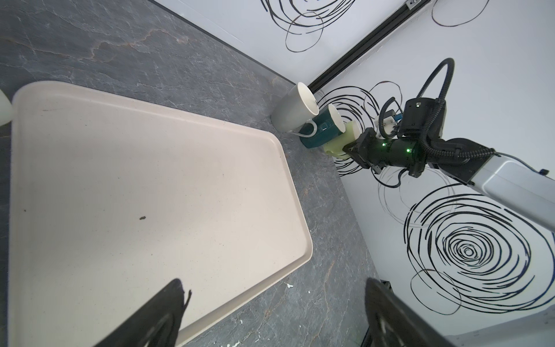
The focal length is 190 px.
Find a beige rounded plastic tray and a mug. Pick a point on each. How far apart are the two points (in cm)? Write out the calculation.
Beige rounded plastic tray: pixel (114, 159), depth ≈ 21.9 cm
Mug: pixel (295, 111), depth ≈ 44.1 cm
Offset in the image plane ≈ 25.7 cm
Depth offset = 44.1 − 21.9 = 22.2 cm
Distance = √(offset in the image plane² + depth offset²) = √(25.7² + 22.2²) = 34.0 cm
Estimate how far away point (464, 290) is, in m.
0.539
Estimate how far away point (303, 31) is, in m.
0.569
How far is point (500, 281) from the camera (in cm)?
49.6
